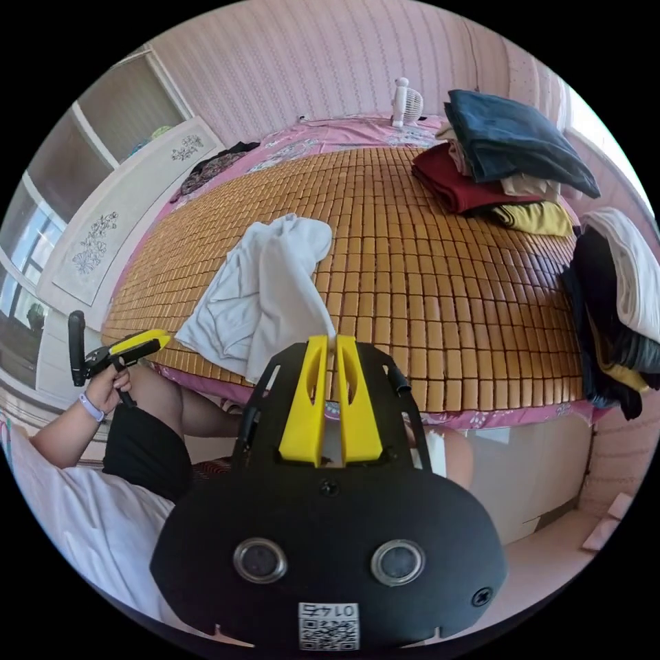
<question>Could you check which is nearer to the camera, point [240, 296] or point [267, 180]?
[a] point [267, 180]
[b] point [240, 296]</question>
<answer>[b]</answer>
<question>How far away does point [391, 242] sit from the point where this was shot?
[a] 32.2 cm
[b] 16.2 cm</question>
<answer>[a]</answer>
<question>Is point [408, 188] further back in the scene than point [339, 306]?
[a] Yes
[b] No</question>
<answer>[a]</answer>
